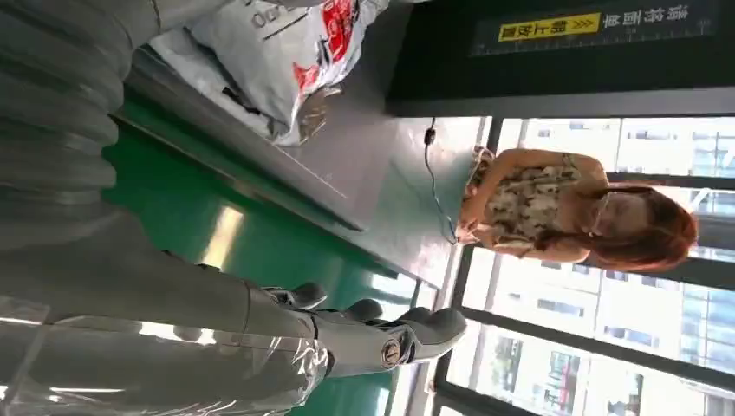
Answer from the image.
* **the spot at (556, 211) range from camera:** 100.2 centimeters
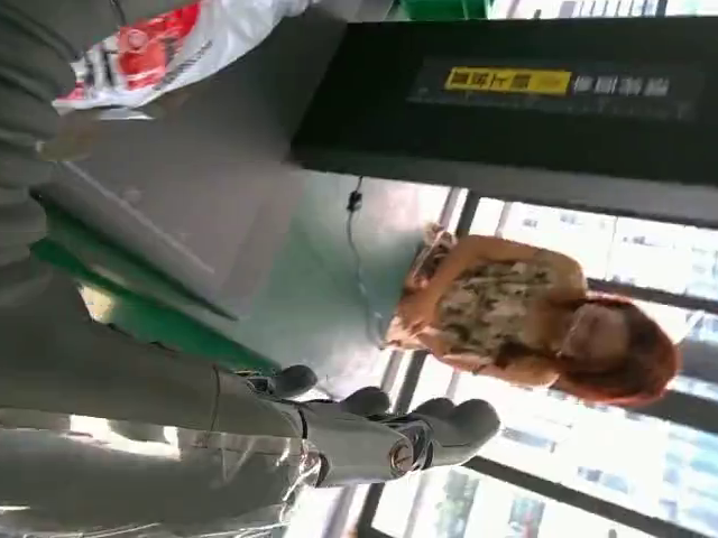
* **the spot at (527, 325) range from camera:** 101.2 centimeters
